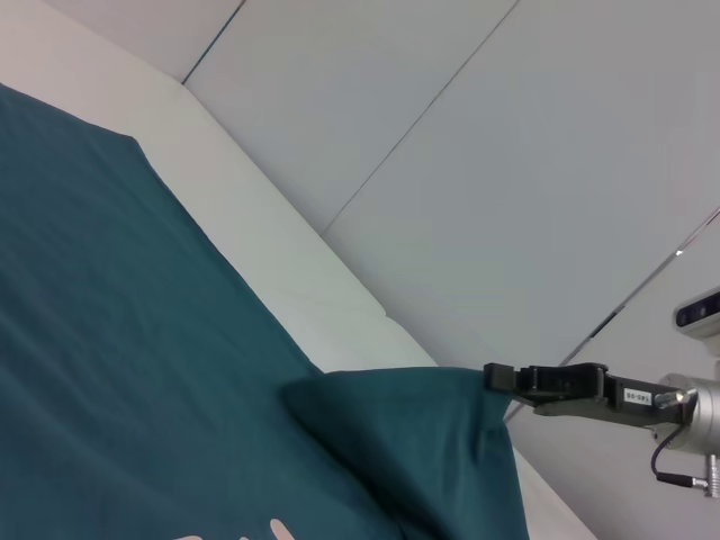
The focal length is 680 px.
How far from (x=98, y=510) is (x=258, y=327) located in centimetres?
27.5

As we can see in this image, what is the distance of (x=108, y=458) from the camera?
0.313m

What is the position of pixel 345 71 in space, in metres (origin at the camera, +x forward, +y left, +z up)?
(1.030, 0.010, 0.304)

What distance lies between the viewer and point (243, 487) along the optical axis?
36.9 cm

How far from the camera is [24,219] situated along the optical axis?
434 millimetres

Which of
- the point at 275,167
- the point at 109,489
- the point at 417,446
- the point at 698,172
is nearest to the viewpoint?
the point at 109,489

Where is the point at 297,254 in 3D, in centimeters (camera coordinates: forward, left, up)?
(83.2, 6.7, 2.4)

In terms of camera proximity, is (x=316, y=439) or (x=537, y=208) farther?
(x=537, y=208)

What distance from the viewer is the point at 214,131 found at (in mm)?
1056

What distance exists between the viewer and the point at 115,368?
0.374 m

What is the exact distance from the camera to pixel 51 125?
0.590 metres

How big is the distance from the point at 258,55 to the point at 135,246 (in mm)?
676

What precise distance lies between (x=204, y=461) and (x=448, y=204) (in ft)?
2.102

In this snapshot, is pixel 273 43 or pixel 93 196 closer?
pixel 93 196

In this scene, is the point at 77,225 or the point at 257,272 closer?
the point at 77,225

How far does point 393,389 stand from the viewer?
0.472m

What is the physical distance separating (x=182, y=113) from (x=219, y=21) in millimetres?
222

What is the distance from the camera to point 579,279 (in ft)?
2.776

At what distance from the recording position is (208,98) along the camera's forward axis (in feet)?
3.748

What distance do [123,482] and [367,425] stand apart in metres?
0.186

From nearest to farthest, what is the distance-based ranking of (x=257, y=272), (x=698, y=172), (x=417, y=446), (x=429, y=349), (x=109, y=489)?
(x=109, y=489), (x=417, y=446), (x=257, y=272), (x=698, y=172), (x=429, y=349)

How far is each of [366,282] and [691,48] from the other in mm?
498

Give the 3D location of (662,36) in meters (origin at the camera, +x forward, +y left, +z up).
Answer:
(0.825, -0.369, 0.284)
